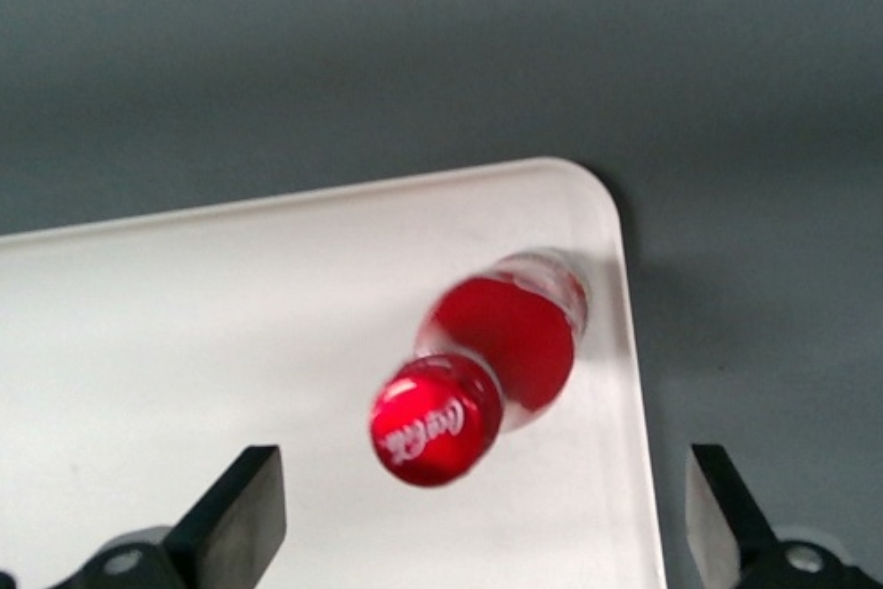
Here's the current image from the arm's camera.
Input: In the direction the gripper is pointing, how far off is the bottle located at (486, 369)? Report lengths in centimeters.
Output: 2.4 centimeters
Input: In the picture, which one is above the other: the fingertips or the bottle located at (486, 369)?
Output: The bottle located at (486, 369)
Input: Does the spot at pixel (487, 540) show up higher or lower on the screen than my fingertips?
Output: Lower
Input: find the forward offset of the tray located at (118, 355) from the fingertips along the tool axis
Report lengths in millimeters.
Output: 202 millimeters
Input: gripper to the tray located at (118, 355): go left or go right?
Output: Left
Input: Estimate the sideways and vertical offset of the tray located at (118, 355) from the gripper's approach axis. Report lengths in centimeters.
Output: Left 20.5 centimeters, down 4.3 centimeters
